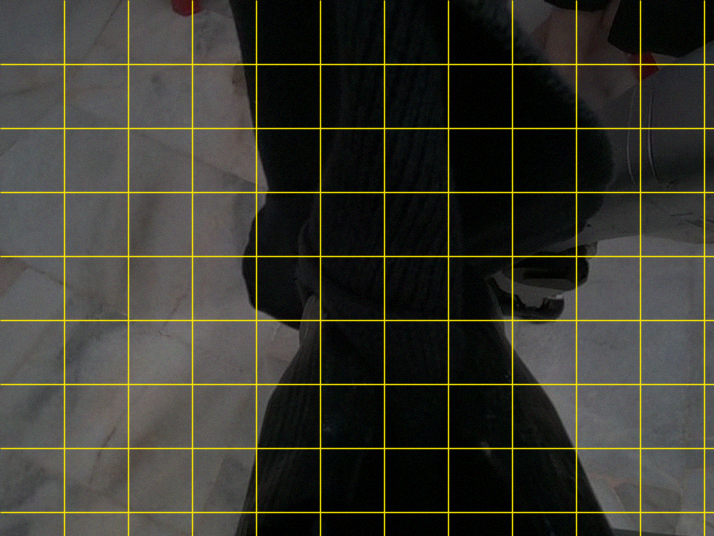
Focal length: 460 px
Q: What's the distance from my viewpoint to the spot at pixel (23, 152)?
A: That's 89.2 cm.
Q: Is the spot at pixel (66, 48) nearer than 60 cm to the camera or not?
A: No.
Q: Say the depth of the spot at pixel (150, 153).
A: I'd say 87.3 cm.
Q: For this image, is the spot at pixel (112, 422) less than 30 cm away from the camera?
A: No.
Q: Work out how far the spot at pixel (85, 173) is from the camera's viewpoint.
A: About 87.3 cm.
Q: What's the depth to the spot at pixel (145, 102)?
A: 90.0 cm or so.
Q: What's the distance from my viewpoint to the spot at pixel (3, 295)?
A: Roughly 82.6 cm from the viewpoint.
